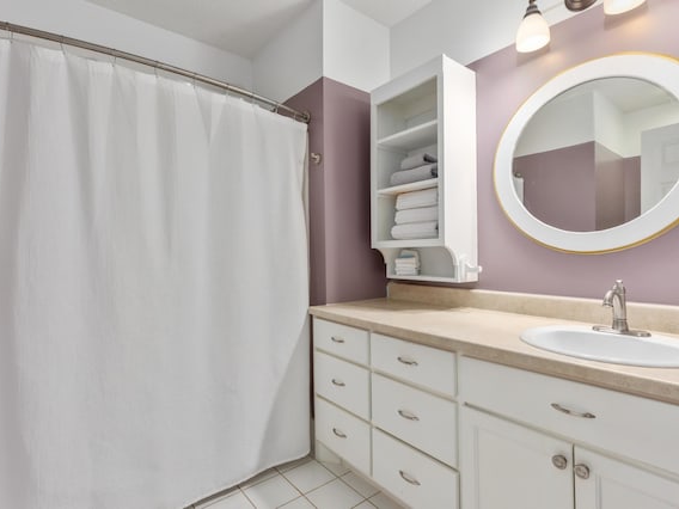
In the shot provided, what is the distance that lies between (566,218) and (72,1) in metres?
2.59

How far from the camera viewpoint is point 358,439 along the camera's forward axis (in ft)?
4.93

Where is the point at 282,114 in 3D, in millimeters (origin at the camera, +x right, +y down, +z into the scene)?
(-349, -860, 2045)

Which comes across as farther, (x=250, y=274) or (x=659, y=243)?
(x=250, y=274)

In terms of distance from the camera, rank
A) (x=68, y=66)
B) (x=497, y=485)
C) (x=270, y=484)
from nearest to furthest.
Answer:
1. (x=497, y=485)
2. (x=68, y=66)
3. (x=270, y=484)

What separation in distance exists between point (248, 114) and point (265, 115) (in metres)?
0.10

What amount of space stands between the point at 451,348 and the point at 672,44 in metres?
1.28

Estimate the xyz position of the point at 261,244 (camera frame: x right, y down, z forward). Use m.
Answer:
(-0.39, -0.05, 1.67)

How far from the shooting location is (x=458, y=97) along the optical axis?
159cm

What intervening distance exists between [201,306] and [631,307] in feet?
5.49

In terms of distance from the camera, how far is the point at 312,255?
192 cm

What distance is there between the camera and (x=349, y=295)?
193 centimetres

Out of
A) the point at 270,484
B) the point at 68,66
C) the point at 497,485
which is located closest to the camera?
the point at 497,485

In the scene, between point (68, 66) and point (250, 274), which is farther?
point (250, 274)

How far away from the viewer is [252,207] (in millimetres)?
1648

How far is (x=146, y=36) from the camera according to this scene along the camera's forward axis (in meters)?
1.93

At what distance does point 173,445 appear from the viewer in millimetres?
1391

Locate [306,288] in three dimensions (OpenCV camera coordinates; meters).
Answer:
(-0.18, 0.19, 1.82)

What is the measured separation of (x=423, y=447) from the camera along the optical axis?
1.22 m

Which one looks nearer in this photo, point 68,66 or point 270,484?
point 68,66

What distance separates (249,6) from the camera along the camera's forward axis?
72.5 inches

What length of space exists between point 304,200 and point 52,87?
3.67 feet

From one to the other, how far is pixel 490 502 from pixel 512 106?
1.56 m
